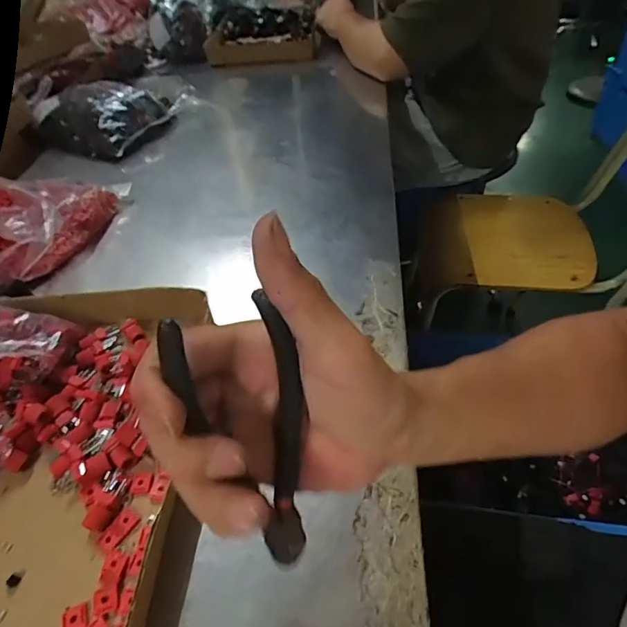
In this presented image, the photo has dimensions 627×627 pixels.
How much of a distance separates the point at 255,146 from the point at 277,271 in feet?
1.89

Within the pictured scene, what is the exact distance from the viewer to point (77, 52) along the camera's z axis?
3.018ft

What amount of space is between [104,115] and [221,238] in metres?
0.28

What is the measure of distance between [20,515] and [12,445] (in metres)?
0.05

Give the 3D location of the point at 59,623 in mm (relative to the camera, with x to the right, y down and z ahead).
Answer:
(-142, 172, 255)

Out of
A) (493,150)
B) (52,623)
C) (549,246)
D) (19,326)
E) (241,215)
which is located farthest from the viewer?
(493,150)

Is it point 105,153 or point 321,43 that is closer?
point 105,153

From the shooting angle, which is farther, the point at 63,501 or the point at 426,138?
the point at 426,138

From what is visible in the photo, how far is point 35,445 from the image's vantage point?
335mm

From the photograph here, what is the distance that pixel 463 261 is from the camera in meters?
1.37

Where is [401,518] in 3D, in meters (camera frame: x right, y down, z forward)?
(0.055, 0.128, 0.286)

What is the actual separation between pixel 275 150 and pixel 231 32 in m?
0.59

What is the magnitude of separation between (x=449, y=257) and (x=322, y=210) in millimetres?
908

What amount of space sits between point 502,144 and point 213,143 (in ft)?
2.49

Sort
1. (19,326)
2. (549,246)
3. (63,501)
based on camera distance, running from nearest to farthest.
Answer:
(63,501)
(19,326)
(549,246)

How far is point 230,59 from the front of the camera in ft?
3.23

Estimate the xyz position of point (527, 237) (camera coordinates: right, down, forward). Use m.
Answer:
(0.474, -0.168, 1.014)

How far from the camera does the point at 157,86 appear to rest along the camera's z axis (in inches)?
41.17

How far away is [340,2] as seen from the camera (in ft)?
2.95

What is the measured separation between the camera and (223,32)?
1.06 m

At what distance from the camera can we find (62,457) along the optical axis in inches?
12.52

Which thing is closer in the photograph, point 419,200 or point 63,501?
point 63,501

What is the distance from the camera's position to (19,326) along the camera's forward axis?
1.246 feet
